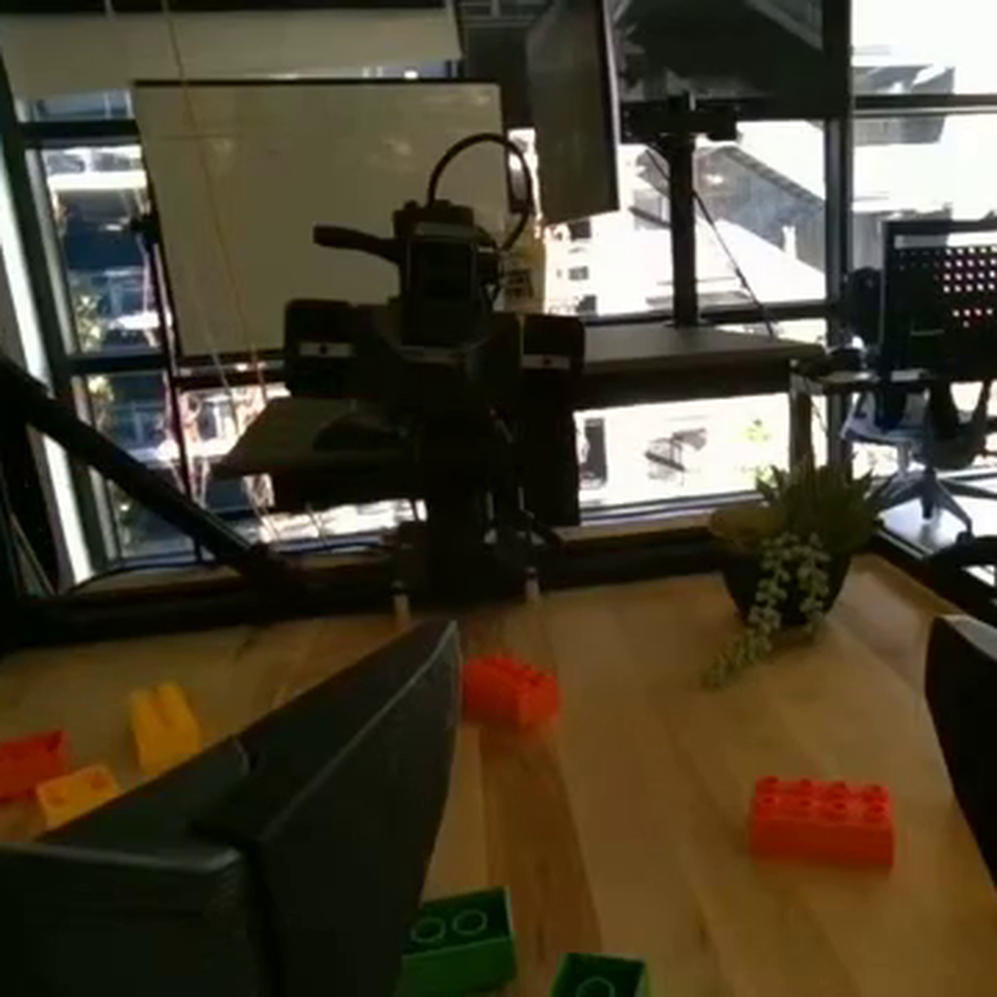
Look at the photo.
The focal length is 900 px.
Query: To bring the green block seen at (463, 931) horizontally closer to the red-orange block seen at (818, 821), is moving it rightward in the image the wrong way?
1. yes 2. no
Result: 2
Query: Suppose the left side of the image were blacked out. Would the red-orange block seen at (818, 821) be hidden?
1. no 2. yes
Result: 1
